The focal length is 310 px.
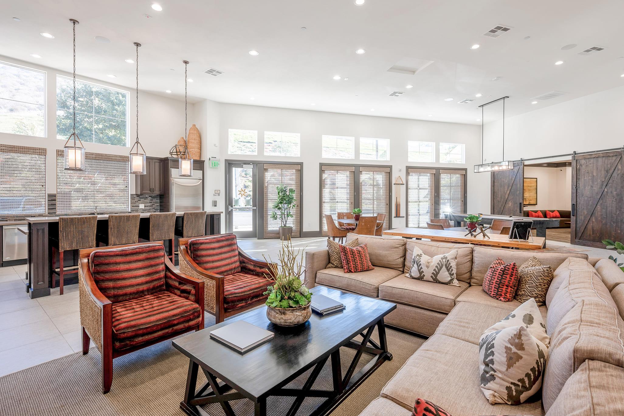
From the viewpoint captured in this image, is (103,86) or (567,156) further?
(567,156)

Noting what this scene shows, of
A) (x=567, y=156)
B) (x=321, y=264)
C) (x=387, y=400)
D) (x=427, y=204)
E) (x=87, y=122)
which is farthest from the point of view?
(x=427, y=204)

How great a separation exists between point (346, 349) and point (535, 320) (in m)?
1.53

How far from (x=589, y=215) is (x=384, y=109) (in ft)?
18.8

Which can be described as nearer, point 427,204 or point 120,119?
point 120,119

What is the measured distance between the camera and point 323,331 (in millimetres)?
2058

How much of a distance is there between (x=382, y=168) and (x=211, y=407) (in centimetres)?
857

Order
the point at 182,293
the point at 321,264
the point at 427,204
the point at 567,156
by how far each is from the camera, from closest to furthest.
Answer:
the point at 182,293 → the point at 321,264 → the point at 567,156 → the point at 427,204

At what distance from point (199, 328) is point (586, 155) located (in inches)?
373

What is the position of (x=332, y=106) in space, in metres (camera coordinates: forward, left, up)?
(8.52, -0.58, 2.82)

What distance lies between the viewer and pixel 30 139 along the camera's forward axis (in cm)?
586

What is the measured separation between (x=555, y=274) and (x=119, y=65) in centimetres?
724

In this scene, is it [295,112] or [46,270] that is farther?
[295,112]

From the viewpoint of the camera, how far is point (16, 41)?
16.0 feet

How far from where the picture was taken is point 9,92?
18.6ft

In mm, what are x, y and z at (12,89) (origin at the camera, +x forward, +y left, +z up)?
(5705, 5575, 2218)

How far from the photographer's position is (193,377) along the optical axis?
194cm

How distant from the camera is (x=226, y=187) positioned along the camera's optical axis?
8.29 meters

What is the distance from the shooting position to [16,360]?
255 centimetres

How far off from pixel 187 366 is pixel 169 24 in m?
4.38

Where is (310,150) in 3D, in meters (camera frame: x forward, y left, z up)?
(8.98, 0.04, 1.68)

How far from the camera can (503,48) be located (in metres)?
5.00

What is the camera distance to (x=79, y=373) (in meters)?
2.36
